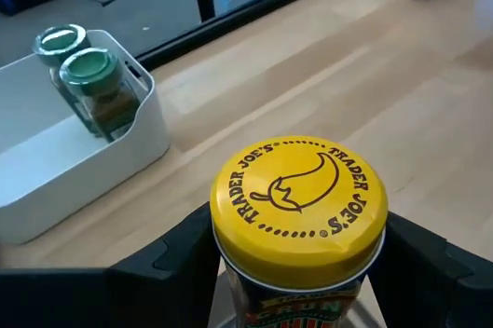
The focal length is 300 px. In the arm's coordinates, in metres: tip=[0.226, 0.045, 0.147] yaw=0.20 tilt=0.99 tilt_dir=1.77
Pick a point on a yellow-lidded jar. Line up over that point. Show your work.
Yellow-lidded jar: at (298, 202)
Going straight down, the gripper lands at: (282, 216)
Gap right in the picture ≈ 0.002 m
Gap up in the picture ≈ -0.012 m, ignoring height (the point only appears above the landing spot because of the viewpoint)
Picture right, in the arm's axes = (cos(yaw), sin(yaw)) = (cos(0.20), sin(0.20)) = (0.980, 0.199)
Picture up, in the arm's axes = (-sin(yaw), cos(yaw)) = (-0.199, 0.980)
Move = gap right * picture right + gap up * picture up = 0.002 * (0.980, 0.199) + (-0.012) * (-0.199, 0.980) = (0.004, -0.011) m
New position = tip + move = (0.226, 0.045) + (0.004, -0.011) = (0.230, 0.034) m
Length of the move = sqrt(0.004^2 + (-0.011)^2) = 0.012 m
Lined up before the move (within 0.02 m)? 0.012 < 0.02, so yes
